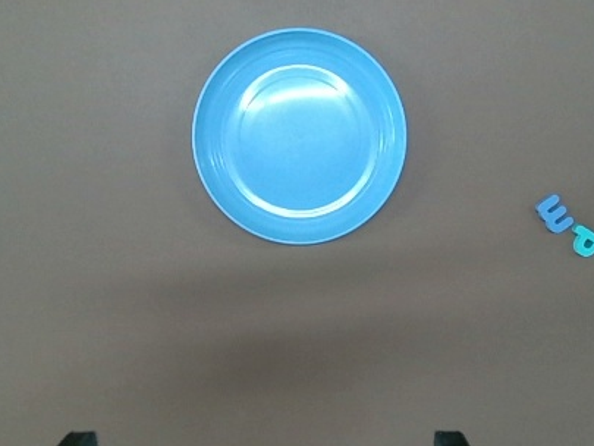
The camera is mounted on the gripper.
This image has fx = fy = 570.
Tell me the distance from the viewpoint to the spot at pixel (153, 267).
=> approximately 0.565 metres
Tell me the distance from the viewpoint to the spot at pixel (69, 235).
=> approximately 0.559 metres
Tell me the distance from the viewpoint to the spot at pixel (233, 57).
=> approximately 0.515 metres
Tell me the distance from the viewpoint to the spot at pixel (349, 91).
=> approximately 0.534 metres
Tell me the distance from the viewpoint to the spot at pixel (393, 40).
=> approximately 0.537 metres
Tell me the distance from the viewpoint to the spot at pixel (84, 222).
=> approximately 0.557 metres
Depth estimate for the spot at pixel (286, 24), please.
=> approximately 0.533 metres
